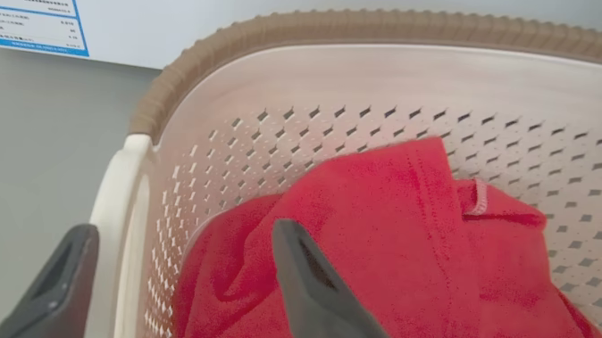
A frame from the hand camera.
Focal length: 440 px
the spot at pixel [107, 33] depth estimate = 28.4 centimeters
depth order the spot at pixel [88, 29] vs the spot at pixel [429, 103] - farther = The spot at pixel [88, 29]
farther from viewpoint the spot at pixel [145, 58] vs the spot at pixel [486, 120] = The spot at pixel [145, 58]
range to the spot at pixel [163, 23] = 27.6 centimeters
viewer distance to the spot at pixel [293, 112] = 19.8 centimeters
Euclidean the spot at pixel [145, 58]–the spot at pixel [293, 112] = 16.3 centimeters
